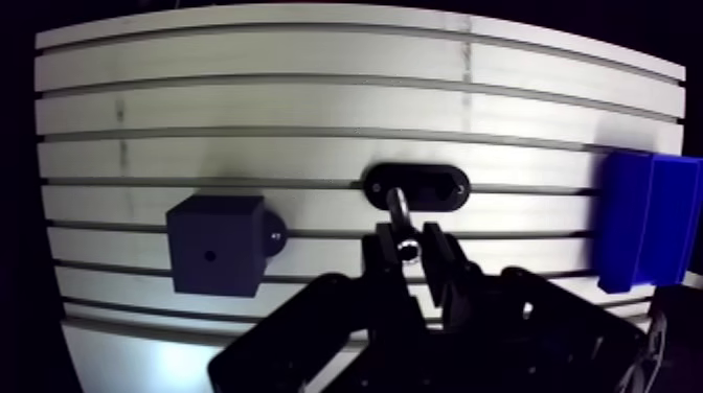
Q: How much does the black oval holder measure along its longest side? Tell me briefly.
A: around 10.7 centimetres
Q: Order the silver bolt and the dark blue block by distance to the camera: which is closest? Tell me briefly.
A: Looks like the silver bolt.
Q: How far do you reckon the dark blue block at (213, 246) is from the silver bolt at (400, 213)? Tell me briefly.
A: Close to 18.9 centimetres.
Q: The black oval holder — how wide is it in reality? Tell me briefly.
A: Looks like 4.4 centimetres.
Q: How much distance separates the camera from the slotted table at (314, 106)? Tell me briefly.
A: Approximately 36.6 centimetres.
